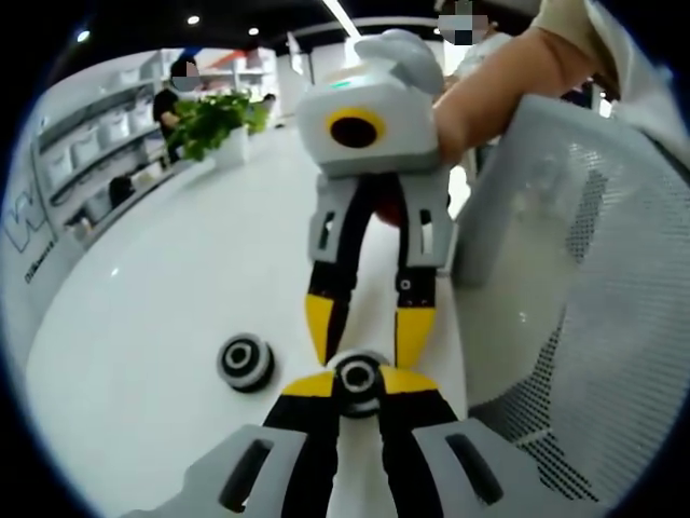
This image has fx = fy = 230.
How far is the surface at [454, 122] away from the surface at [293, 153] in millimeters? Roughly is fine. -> 609
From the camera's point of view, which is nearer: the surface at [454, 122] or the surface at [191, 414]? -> surface at [191, 414]
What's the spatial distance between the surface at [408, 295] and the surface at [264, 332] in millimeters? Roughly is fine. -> 118
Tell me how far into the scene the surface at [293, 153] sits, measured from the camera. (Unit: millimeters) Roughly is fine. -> 642
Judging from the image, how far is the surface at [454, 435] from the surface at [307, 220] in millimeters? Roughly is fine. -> 285
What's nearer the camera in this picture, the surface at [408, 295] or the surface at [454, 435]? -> surface at [454, 435]
